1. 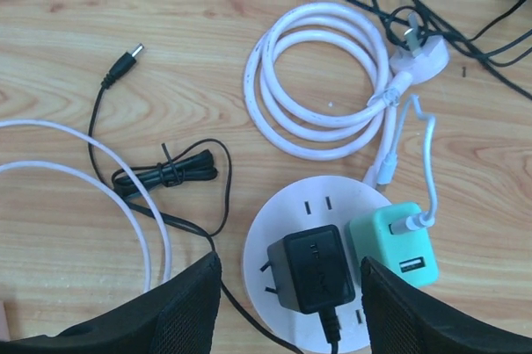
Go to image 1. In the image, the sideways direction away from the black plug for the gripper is right.
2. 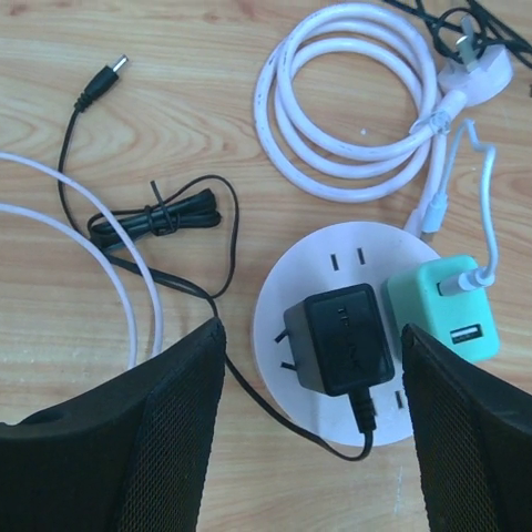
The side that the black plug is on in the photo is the left.
